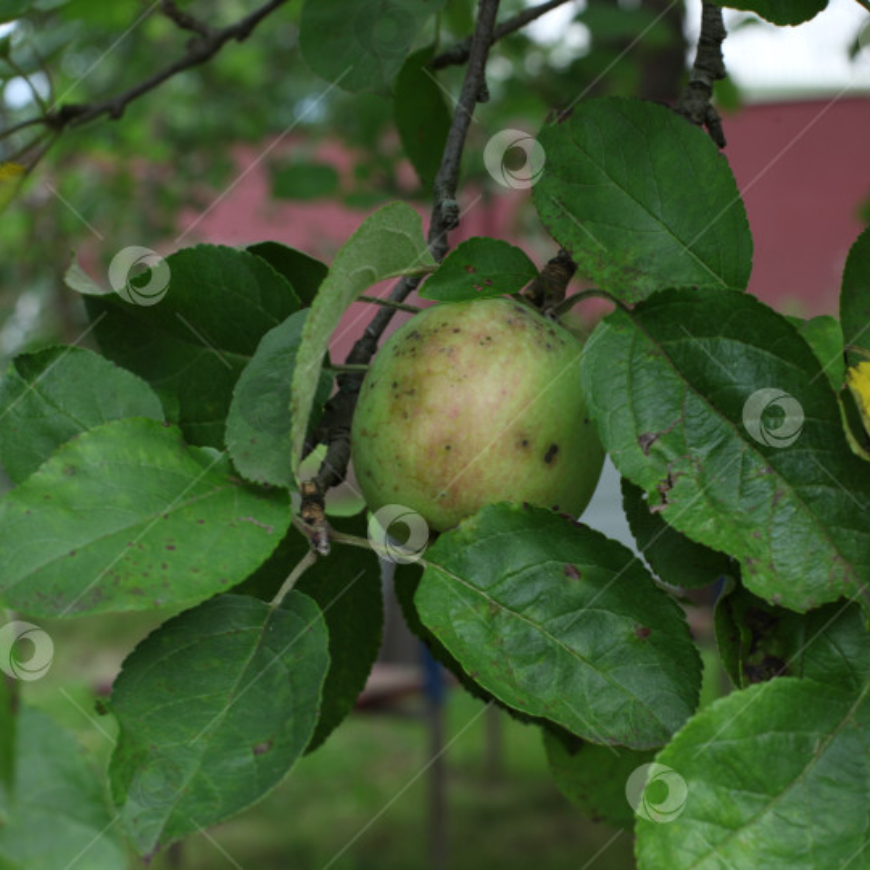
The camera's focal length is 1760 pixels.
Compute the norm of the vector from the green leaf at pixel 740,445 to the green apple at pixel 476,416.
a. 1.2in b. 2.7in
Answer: b
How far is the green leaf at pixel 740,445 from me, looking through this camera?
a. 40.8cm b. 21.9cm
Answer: a
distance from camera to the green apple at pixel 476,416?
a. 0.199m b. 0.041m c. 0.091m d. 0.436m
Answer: d
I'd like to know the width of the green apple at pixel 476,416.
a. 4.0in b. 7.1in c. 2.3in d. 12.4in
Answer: c
